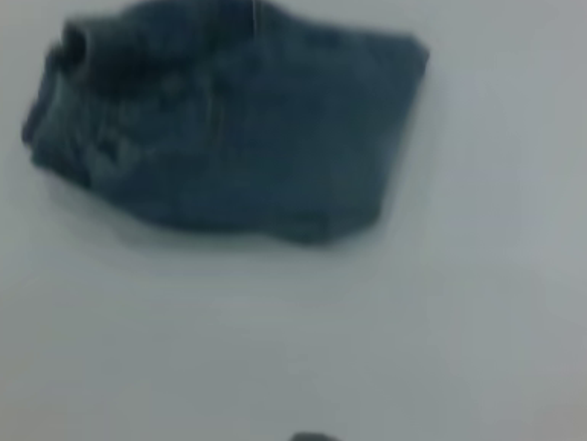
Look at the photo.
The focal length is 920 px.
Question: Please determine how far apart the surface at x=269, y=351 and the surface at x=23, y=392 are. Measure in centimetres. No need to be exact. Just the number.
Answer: 15

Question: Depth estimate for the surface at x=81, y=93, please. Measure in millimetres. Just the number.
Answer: 648

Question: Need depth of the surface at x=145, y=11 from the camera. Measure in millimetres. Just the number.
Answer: 664

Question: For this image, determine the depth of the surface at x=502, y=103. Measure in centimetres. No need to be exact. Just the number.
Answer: 65

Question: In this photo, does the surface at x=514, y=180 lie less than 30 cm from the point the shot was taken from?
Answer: nope

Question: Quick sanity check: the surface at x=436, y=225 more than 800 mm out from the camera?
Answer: nope

